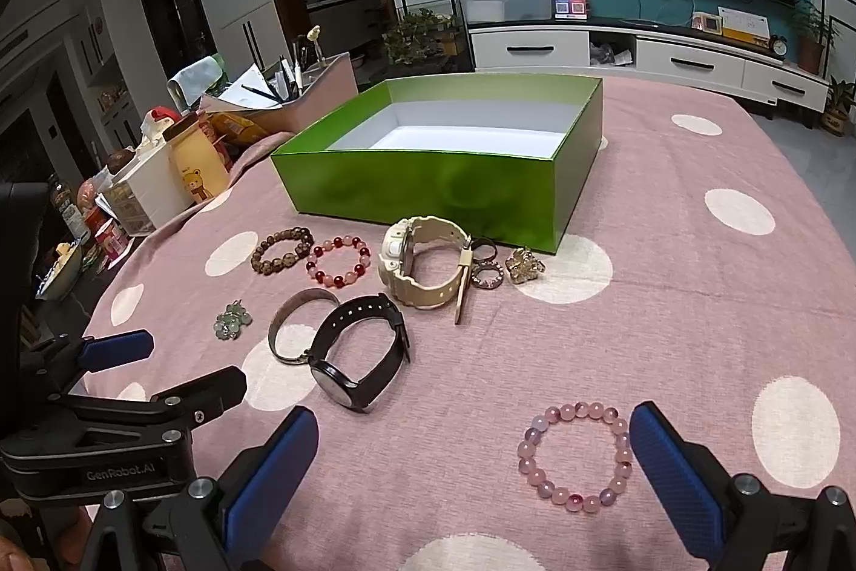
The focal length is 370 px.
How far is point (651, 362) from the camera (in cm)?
19.0
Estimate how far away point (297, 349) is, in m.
0.233
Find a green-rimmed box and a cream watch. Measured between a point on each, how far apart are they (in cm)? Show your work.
Green-rimmed box: pixel (421, 132), depth: about 43.5 cm
Cream watch: pixel (411, 231), depth: about 25.6 cm
Offset in the image plane: about 16.5 cm
Depth offset = 43.5 - 25.6 = 17.9 cm
Distance = sqrt(offset in the image plane^2 + depth offset^2) = sqrt(16.5^2 + 17.9^2) = 24.3 cm
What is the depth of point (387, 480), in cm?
16.8
